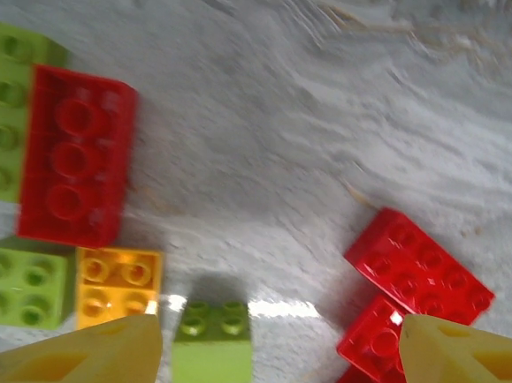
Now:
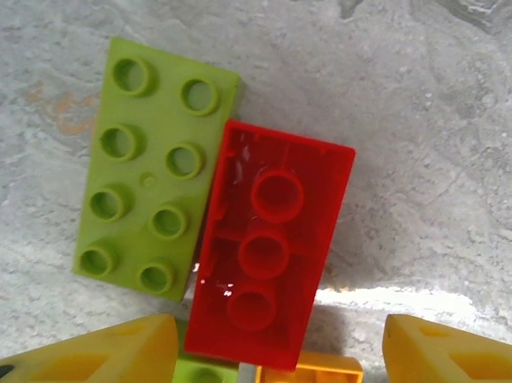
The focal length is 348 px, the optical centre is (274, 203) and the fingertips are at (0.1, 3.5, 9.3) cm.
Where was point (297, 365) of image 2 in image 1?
[106, 248]
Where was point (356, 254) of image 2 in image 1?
[167, 178]
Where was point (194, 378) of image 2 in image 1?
[28, 264]
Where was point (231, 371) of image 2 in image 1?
[58, 257]
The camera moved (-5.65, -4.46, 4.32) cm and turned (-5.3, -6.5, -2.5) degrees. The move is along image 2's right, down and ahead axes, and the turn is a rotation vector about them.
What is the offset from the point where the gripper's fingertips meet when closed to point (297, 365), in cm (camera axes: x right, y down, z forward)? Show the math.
Match in image 1: (106, 248)
Lens distortion: small
Without the rotation = (106, 248) rotated by (5.3, 6.5, 2.5) degrees = (152, 208)
Shift in y = 208 - 365 = -157 px
Pixels from centre = 208 - 203 = 5 px
Depth = (focal length * move down - pixels from centre * move ahead) / shift = (348 * (-4.46) - 5 * 4.32) / (-157) = (-1552.08 - 21.6) / (-157) = -1573.68 / (-157) = 10.0 cm
Right of the camera = (x - centre x) * depth / focal length = (297 - 274) * 10.0 / 348 = 0.7 cm
Down from the camera = (y - centre y) * depth / focal length = (365 - 203) * 10.0 / 348 = 4.7 cm
From the fingertips = (right, down, depth) - fingertips = (0.7, 4.7, 10.0) - (0.1, 3.5, 9.3) = (0.6, 1.2, 0.7) cm
Would the fingertips close on that exact spot? maybe
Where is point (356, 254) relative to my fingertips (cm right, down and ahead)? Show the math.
Match in image 1: (167, 178)
Lens distortion: small
Without the rotation = (167, 178) rotated by (5.3, 6.5, 2.5) degrees = (210, 143)
Shift in x = 210 - 356 = -146 px
Pixels from centre = 210 - 274 = -64 px
Depth = (focal length * move right - pixels from centre * move ahead) / shift = (348 * (-5.65) - (-64) * 4.32) / (-146) = (-1966.2 - (-276.48)) / (-146) = -1689.72 / (-146) = 11.6 cm
Right of the camera = (x - centre x) * depth / focal length = (356 - 274) * 11.6 / 348 = 2.7 cm
Down from the camera = (y - centre y) * depth / focal length = (254 - 203) * 11.6 / 348 = 1.7 cm
From the fingertips = (right, down, depth) - fingertips = (2.7, 1.7, 11.6) - (0.1, 3.5, 9.3) = (2.6, -1.8, 2.3) cm
Would the fingertips close on that exact spot? no
